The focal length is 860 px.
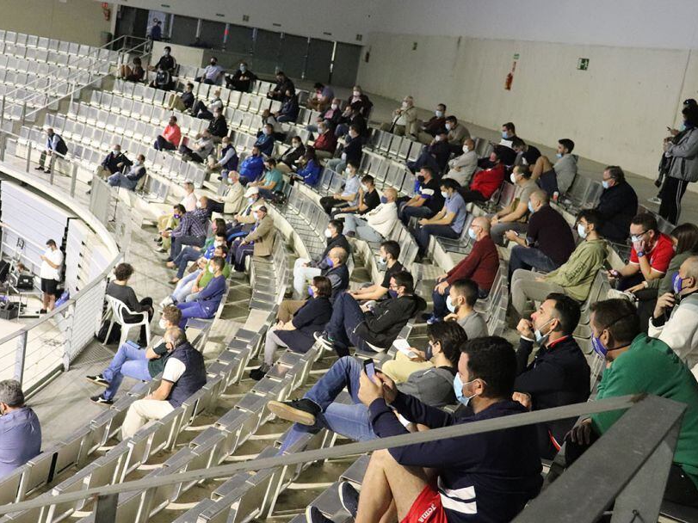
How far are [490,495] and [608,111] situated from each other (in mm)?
13211

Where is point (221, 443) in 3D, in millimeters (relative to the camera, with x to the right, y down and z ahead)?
(-809, 1156, 5446)

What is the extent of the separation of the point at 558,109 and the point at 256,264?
834cm

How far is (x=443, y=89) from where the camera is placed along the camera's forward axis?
23575 mm

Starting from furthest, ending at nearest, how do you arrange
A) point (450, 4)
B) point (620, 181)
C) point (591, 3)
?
point (450, 4), point (591, 3), point (620, 181)

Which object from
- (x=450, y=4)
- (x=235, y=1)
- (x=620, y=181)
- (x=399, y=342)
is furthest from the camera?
(x=235, y=1)

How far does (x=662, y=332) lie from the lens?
14.7 ft

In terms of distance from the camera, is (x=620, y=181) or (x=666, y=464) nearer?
(x=666, y=464)

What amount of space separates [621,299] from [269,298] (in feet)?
20.5

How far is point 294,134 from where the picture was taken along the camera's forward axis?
57.7 ft

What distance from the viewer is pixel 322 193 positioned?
14.1m

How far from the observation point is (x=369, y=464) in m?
3.56

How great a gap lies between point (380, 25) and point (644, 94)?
52.0 feet

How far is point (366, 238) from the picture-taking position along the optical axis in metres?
10.9

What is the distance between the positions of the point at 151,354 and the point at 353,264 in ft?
11.8

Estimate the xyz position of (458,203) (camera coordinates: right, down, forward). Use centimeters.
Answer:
(123, -65, 976)

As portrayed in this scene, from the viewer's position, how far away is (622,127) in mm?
14632

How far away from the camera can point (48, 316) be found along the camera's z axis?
23.6 feet

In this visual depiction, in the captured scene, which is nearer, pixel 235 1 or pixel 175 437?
pixel 175 437

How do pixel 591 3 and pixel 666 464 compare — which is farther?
pixel 591 3

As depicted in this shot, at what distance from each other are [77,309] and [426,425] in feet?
18.0

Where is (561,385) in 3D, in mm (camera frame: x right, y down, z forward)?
(1056, 619, 4344)

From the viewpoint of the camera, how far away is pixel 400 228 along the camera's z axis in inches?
416
